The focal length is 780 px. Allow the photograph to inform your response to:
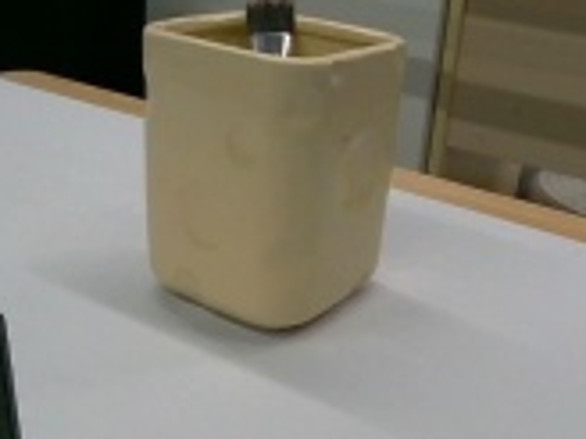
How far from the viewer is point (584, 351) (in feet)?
1.01

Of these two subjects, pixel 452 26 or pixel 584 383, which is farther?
pixel 452 26

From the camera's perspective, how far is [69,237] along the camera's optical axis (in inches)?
15.09

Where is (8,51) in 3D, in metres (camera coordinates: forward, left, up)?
(1.431, 0.505, 0.296)

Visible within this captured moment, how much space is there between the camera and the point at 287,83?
262 millimetres

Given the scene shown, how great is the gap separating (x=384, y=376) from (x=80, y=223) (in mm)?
191

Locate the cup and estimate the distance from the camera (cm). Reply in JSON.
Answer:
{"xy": [269, 169], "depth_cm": 27.3}

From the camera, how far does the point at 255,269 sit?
0.951 feet

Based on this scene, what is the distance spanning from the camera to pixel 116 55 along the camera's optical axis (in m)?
1.61

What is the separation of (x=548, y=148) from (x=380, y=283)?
1223 millimetres

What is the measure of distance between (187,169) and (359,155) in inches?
2.54

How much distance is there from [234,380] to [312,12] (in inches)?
58.25

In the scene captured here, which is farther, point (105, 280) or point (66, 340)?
point (105, 280)

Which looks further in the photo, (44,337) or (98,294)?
(98,294)

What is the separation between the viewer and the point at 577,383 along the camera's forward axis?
28.7 centimetres

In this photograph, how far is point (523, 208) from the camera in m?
0.52

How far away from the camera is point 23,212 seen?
408mm

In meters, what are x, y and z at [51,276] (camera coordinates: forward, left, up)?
(0.343, 0.105, -0.026)
